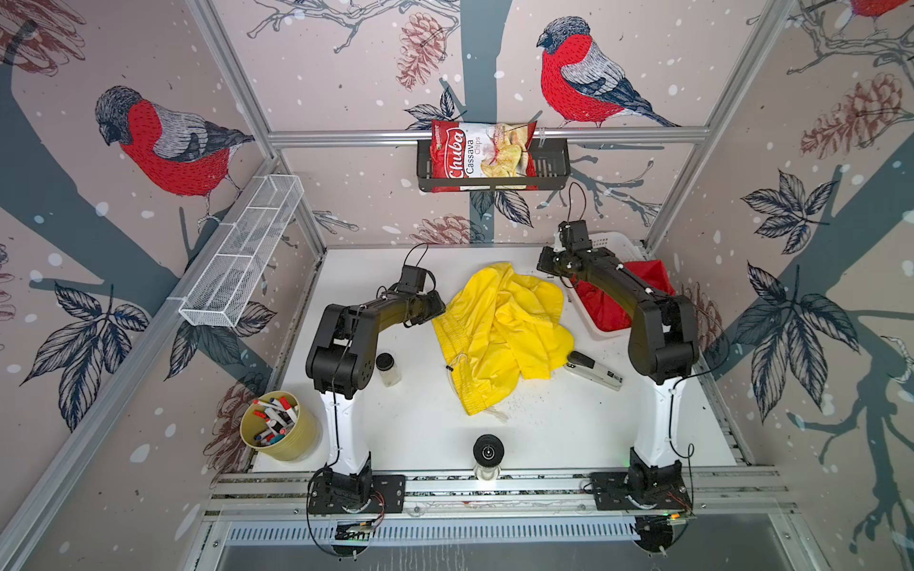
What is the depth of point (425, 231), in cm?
125.7
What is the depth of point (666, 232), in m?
1.207
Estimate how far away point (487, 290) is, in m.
1.034
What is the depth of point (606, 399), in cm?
89.4
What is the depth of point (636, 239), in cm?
129.5
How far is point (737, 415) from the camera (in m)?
0.885
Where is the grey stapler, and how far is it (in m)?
(576, 361), 0.904 m
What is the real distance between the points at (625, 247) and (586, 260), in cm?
45.2
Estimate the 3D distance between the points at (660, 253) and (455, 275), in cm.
77.9
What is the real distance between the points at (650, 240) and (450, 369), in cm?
86.5
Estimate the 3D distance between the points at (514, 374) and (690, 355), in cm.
43.6
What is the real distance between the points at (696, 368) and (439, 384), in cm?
71.3
